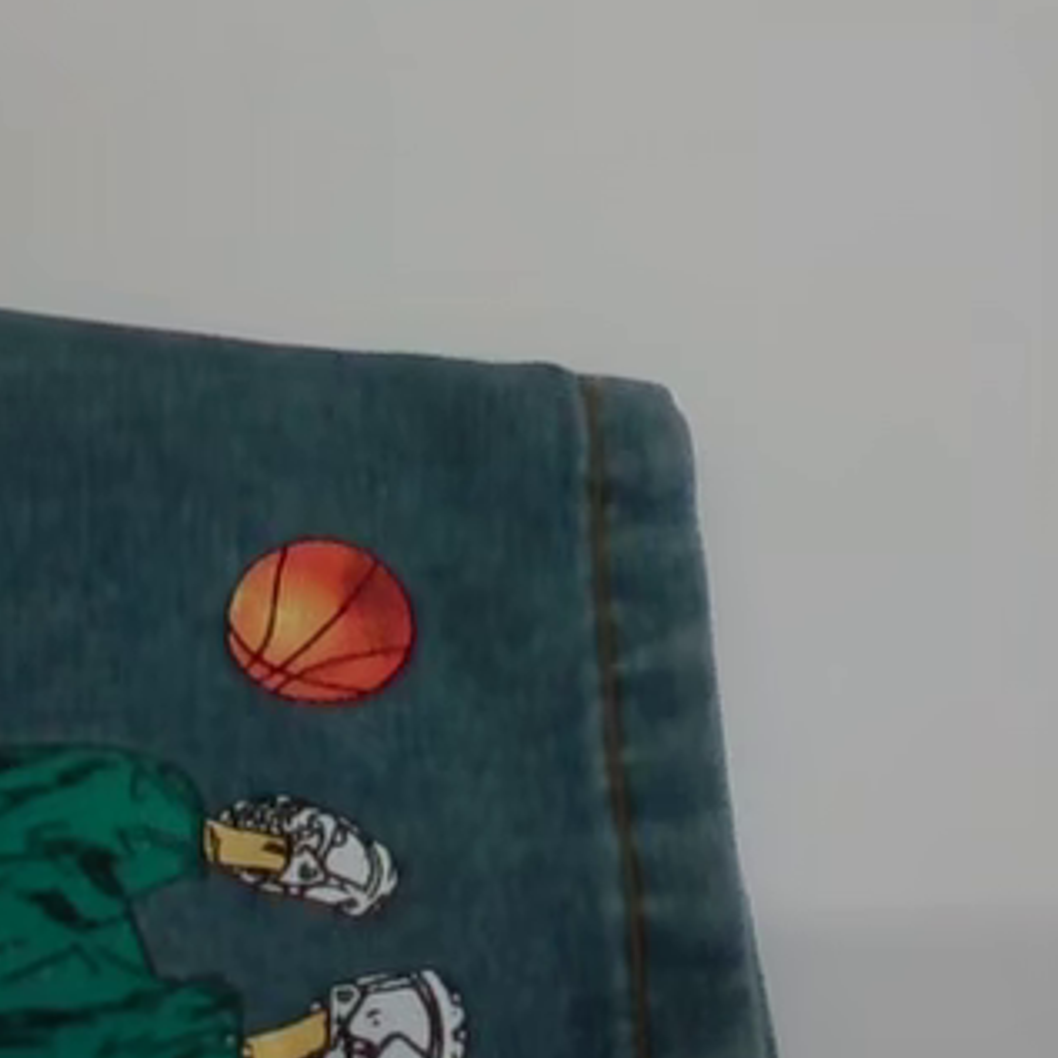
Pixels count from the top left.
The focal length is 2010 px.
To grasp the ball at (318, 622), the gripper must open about twenty-seven millimetres.
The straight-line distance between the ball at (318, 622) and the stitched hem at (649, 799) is fifty-three millimetres.
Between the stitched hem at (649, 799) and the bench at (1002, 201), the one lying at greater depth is the bench.
